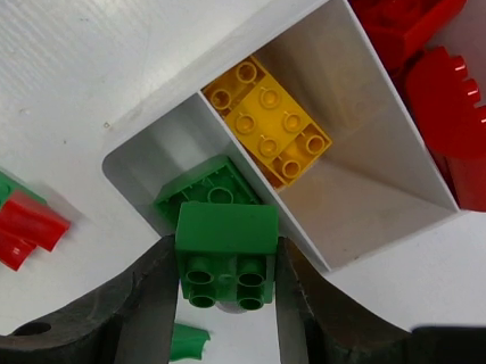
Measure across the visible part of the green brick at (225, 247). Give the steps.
Real size ≈ 3.2 cm
Endpoints: (224, 301), (227, 205)
Apparent size = √((227 - 224)² + (301 - 205)²) = 96 px
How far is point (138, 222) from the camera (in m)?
0.25
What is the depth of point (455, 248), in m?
0.32
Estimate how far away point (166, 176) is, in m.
0.24
